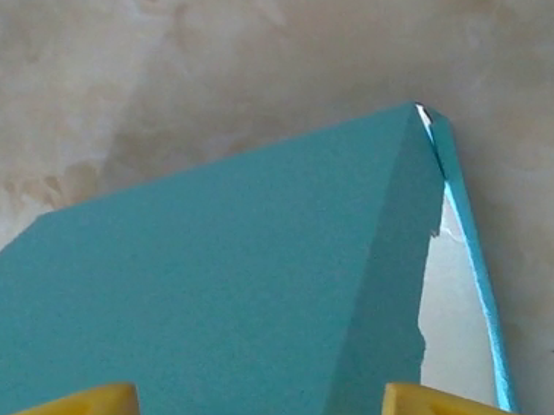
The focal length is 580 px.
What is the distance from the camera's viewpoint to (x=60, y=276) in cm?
20.3

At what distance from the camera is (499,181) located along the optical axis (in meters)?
0.209

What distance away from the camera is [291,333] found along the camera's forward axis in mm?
115

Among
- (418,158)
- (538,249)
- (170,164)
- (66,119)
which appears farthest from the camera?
(66,119)

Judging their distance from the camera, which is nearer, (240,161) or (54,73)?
(240,161)

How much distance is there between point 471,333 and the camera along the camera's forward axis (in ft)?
0.713

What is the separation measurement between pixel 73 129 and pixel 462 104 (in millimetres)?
199

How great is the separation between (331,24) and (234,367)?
0.162 meters

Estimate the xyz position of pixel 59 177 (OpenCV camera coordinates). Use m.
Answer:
(-0.119, -0.016, 0.311)

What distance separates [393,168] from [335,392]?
0.078 meters

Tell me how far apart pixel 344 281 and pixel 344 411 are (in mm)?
32

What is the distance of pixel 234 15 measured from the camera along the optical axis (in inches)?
9.93

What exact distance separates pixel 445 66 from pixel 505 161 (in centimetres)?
4.1

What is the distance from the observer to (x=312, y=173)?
0.180 metres

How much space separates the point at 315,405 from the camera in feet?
0.316

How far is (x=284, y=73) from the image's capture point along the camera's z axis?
244 mm

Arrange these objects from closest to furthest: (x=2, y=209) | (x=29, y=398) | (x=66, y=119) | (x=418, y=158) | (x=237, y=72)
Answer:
(x=29, y=398) → (x=418, y=158) → (x=237, y=72) → (x=66, y=119) → (x=2, y=209)

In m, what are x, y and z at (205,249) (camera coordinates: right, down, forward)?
(-0.021, 0.012, 0.166)

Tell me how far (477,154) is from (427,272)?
1.90 inches

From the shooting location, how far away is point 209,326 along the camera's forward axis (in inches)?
5.07

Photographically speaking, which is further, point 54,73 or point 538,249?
point 54,73

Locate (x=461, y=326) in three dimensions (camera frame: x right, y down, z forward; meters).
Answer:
(0.069, 0.045, 0.219)

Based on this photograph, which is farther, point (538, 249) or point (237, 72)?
point (237, 72)
